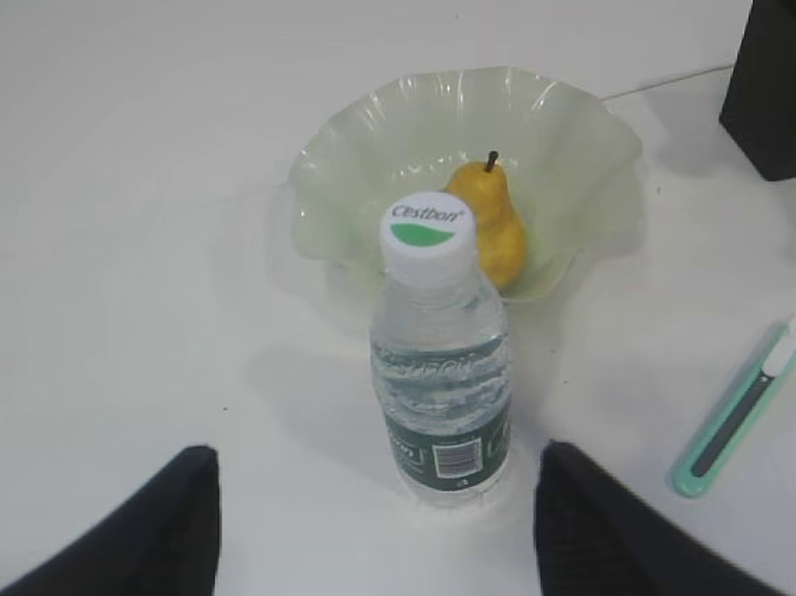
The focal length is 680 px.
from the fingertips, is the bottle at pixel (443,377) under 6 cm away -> Nope.
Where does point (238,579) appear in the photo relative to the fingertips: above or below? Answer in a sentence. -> In the photo, point (238,579) is below the fingertips.
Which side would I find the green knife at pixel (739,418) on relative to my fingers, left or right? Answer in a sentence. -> In the photo, the green knife at pixel (739,418) is found to the right of the gripper.
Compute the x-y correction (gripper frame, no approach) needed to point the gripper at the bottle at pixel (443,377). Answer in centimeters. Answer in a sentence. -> To line the gripper up with the bottle at pixel (443,377) in its own frame, it should move 2.7 cm right and 4.4 cm down.
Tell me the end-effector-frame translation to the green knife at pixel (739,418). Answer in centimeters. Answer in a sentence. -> The fingertips will meet the green knife at pixel (739,418) after a gripper-frame move of 18.6 cm right, 10.3 cm down and 20.7 cm forward.
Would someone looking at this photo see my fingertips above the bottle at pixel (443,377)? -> Nope.
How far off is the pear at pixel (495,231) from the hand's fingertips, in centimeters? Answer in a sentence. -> The pear at pixel (495,231) sits 28.7 cm from the gripper's fingertips.
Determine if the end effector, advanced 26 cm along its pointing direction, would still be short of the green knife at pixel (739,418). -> Nope.
